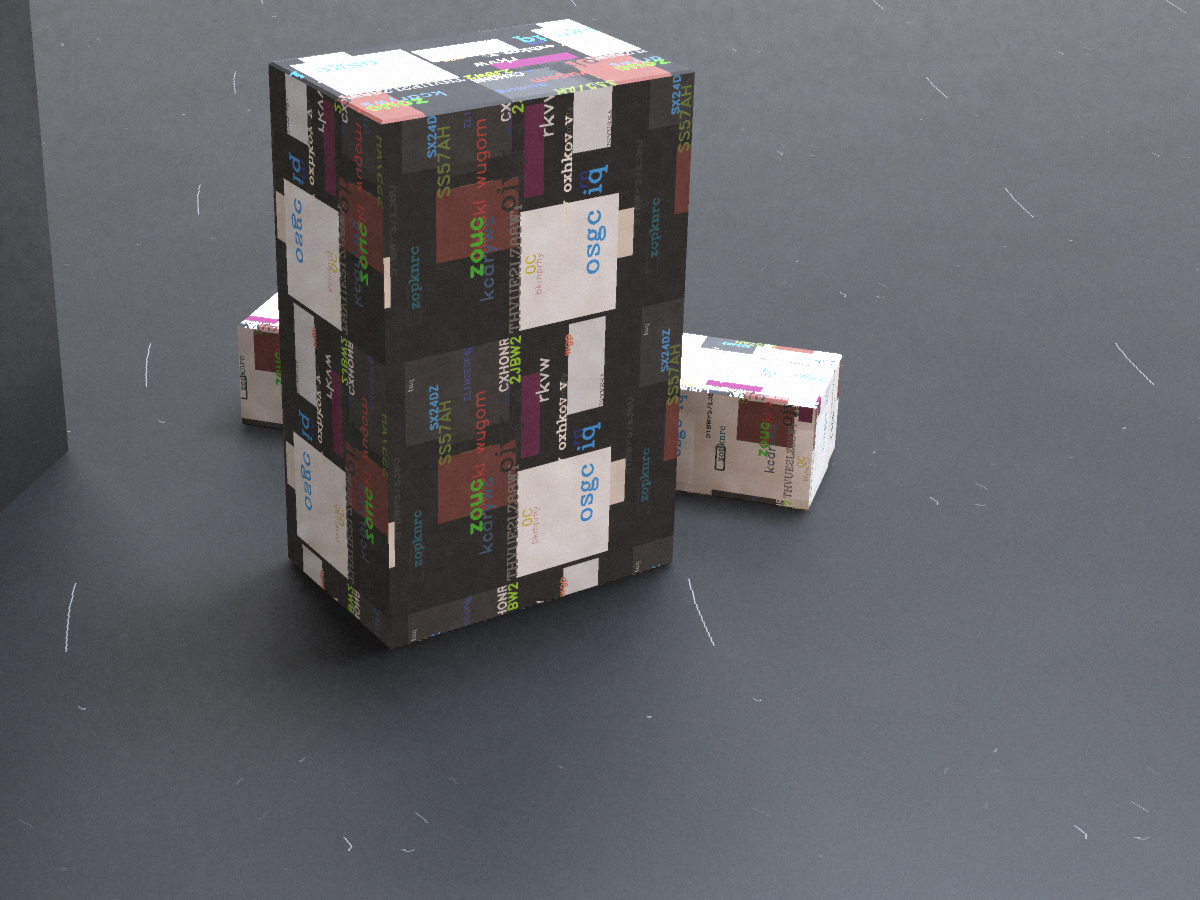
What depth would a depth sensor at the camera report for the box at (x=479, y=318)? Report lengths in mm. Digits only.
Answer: 612
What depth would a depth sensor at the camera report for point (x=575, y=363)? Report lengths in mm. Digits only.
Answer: 638
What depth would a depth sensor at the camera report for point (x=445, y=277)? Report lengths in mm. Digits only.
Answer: 600
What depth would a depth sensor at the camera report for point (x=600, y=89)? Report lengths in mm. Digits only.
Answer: 606
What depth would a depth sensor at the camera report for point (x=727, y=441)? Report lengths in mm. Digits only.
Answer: 724
